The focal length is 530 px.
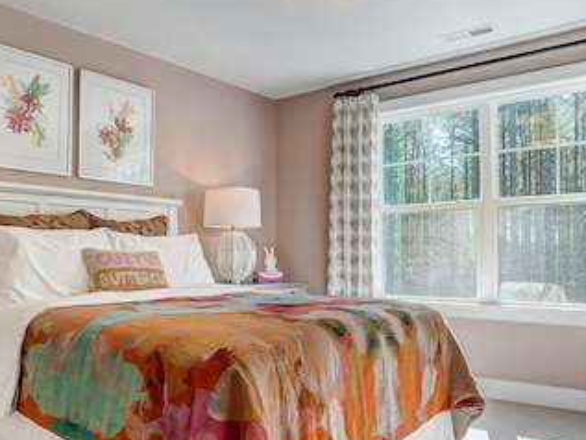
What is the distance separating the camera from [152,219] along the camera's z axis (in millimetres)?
3633

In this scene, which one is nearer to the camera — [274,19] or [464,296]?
[274,19]

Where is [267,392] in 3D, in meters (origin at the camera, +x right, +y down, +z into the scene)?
(-0.07, 0.48, 1.42)

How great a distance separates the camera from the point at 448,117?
4.16 meters

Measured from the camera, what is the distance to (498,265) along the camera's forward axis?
12.6 feet

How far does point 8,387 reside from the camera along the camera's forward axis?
80.4 inches

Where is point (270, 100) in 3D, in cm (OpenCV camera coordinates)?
(-21, -108, 499)

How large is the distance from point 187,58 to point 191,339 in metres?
2.91

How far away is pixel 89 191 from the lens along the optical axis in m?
3.38

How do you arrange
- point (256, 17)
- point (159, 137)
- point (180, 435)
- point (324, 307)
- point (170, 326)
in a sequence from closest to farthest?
point (180, 435) < point (170, 326) < point (324, 307) < point (256, 17) < point (159, 137)

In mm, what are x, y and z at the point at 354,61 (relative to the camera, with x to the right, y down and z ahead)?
(452, -1170, 4096)

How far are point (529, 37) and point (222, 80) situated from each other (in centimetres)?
230

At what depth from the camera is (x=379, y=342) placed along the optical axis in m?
1.99

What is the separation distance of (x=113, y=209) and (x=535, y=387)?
3.06 metres

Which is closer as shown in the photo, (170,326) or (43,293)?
(170,326)

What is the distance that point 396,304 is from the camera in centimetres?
240

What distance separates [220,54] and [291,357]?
9.43 ft

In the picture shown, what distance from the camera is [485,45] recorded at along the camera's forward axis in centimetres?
379

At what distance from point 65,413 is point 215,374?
772 millimetres

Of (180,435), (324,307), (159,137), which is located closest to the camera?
(180,435)

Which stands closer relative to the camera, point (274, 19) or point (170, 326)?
point (170, 326)

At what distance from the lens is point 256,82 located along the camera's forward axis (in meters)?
4.54

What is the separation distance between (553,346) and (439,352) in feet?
5.12
